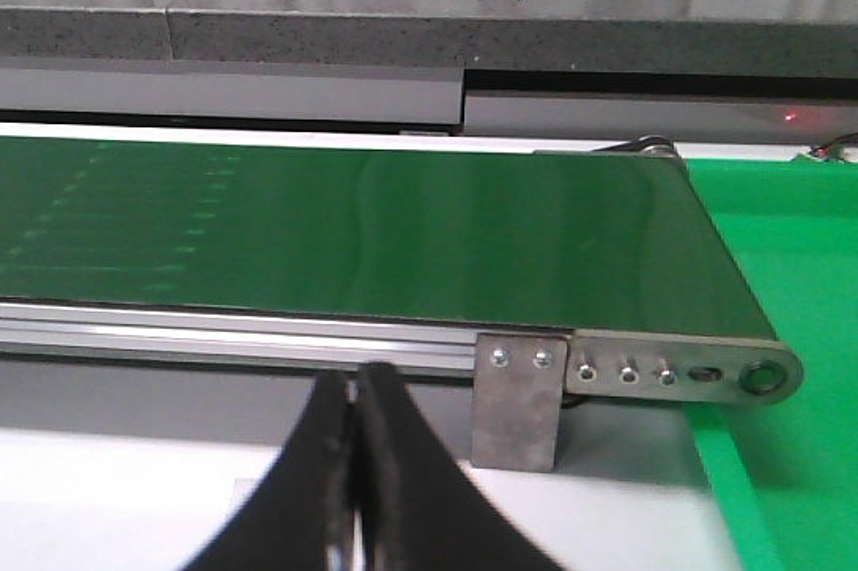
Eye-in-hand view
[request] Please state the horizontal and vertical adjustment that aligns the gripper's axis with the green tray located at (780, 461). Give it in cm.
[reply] The in-plane displacement from the gripper axis to the green tray located at (780, 461) amounts to 17.1 cm right and 13.2 cm down.
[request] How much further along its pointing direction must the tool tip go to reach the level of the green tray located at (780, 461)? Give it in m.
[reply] Roughly 0.158 m.
